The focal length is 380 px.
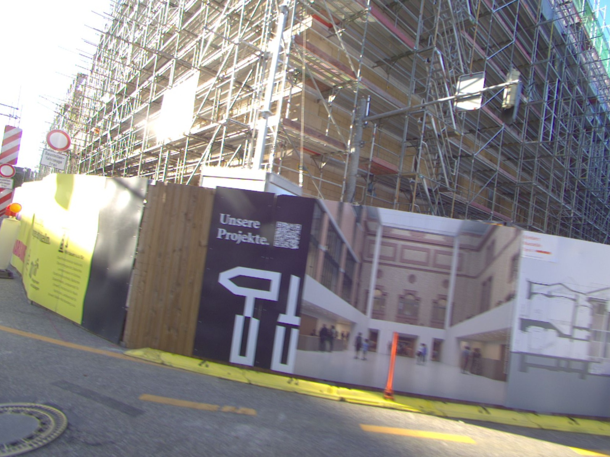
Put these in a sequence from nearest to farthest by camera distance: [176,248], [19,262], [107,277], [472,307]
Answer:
[472,307] → [176,248] → [107,277] → [19,262]

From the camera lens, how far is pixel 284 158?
39.4ft

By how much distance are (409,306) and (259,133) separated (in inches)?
116

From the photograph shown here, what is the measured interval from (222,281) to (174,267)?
632 millimetres

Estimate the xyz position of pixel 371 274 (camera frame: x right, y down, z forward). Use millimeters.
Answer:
(766, 512, 4288)

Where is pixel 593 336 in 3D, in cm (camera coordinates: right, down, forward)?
(340, 122, 433)

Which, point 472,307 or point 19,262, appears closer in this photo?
point 472,307

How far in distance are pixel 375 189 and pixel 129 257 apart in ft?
35.7

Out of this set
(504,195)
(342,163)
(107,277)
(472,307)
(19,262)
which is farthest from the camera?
(504,195)

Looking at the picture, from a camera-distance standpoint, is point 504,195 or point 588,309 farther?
point 504,195

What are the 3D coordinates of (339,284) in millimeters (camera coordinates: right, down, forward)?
(397, 618, 4279)

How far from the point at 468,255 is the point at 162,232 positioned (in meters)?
3.63

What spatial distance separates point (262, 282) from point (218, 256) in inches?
23.8

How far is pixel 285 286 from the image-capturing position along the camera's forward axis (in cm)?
430

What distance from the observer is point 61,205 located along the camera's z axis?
5.74 meters

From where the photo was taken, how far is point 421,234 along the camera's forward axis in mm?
4314

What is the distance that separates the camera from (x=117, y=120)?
23.9m

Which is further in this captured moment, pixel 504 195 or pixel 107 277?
pixel 504 195

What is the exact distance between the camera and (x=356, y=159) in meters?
10.9

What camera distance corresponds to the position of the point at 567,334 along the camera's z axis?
168 inches

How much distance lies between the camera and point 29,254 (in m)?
6.86

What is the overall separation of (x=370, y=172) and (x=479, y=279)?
29.9 ft

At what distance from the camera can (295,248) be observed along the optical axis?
4.35 meters
